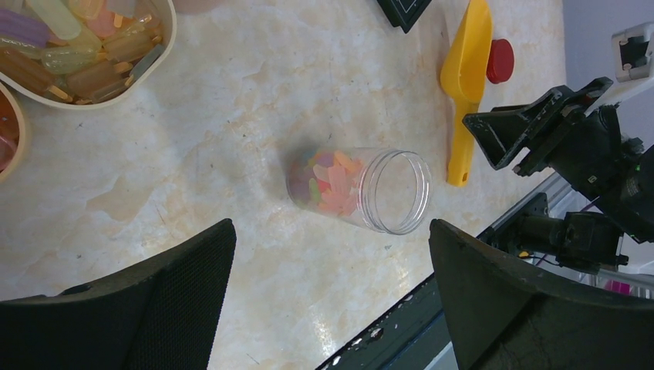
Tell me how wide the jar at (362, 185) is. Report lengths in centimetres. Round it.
Roughly 6 centimeters.
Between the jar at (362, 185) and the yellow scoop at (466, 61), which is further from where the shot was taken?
The yellow scoop.
